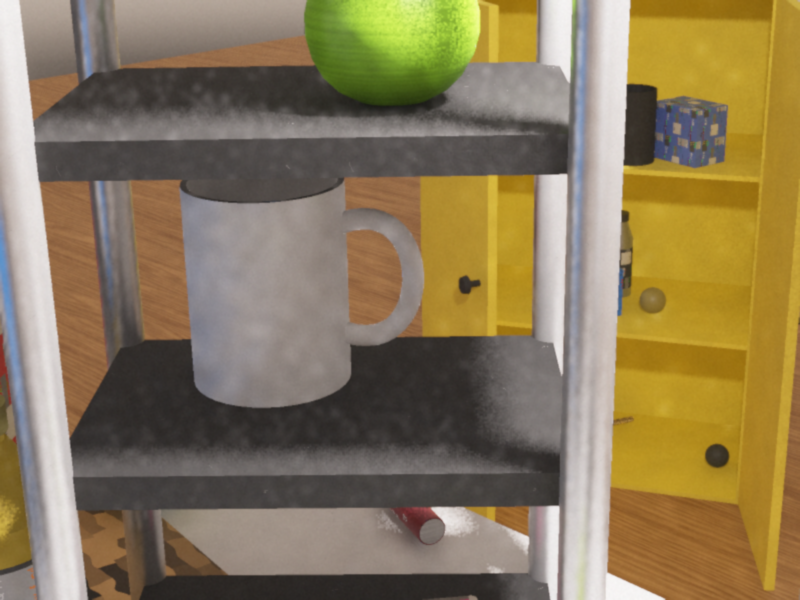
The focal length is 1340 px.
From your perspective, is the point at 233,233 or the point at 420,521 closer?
the point at 233,233

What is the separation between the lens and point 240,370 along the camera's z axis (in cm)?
60.8

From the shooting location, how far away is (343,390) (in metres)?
0.629

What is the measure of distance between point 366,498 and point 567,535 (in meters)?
0.084

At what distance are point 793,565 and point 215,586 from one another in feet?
4.618

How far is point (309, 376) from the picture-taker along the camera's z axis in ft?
2.013

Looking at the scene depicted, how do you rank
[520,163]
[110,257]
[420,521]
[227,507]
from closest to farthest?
[520,163]
[227,507]
[110,257]
[420,521]

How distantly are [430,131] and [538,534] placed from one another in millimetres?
293

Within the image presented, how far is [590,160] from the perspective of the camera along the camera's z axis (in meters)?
0.492

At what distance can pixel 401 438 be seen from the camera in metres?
0.580

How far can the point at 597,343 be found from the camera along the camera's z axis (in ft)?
1.694

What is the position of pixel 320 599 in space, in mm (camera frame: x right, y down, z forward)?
(-43, 161, 718)

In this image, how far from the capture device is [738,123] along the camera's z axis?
86.30 inches

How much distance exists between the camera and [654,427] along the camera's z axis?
7.771ft

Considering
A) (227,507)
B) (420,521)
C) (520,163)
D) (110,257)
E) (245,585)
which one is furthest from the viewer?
(420,521)

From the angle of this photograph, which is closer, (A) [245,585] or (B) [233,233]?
(B) [233,233]

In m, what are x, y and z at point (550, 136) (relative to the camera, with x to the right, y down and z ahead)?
(0.056, -0.061, 0.499)

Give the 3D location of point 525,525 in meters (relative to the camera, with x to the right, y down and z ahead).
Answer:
(0.194, 0.349, 2.069)

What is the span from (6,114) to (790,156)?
141.0 centimetres

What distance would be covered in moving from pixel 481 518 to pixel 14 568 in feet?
1.052

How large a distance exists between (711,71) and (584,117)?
1773mm

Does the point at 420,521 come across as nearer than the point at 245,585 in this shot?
No

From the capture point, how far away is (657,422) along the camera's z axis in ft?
7.833
